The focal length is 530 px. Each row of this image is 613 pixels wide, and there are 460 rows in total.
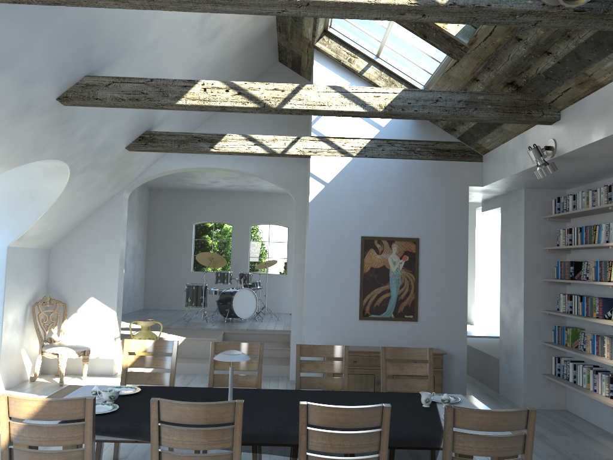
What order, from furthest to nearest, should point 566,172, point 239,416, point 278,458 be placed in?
point 566,172 > point 278,458 > point 239,416

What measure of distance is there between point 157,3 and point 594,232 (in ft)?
16.7

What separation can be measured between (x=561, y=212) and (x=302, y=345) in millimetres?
3678

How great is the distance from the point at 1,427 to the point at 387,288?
4758 mm

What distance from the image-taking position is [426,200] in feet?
22.2

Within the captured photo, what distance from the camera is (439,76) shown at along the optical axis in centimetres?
597

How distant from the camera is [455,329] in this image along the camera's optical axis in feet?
21.8

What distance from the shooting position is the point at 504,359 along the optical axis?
23.7 feet

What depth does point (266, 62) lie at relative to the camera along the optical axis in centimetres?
777

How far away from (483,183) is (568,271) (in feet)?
4.75

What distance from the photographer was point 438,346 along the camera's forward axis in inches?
261

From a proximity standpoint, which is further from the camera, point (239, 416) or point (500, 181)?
point (500, 181)

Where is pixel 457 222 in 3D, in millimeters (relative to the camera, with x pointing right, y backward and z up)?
(1914, -6749, 95)

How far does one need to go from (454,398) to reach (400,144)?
3742 millimetres

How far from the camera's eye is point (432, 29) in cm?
485

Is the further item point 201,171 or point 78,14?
point 201,171

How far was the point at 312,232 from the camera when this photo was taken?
6688 millimetres

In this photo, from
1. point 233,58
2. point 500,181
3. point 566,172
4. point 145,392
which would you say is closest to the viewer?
point 145,392

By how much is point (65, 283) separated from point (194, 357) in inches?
88.8

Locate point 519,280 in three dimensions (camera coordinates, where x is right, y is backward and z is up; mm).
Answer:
(2750, -6841, -652)

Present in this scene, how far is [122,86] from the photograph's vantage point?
187 inches

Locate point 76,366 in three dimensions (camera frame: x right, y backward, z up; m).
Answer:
(-3.35, -7.74, -1.99)

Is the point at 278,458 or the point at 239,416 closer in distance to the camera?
the point at 239,416
